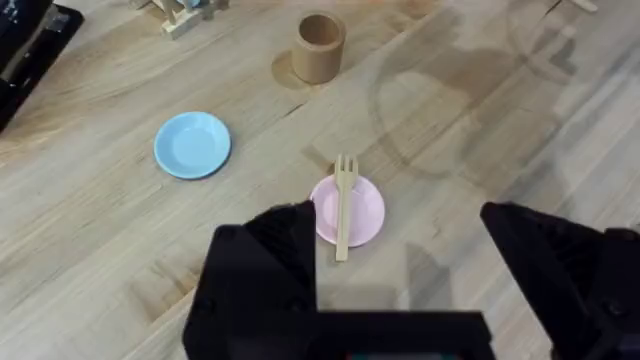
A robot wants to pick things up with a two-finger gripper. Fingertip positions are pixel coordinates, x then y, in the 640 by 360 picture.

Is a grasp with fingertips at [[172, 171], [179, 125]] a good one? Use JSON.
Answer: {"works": false, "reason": "too_narrow"}

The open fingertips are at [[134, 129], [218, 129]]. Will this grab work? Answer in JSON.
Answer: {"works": false, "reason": "finger_hits_object"}

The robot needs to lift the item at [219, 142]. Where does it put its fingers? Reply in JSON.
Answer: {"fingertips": [[155, 166], [232, 130]]}

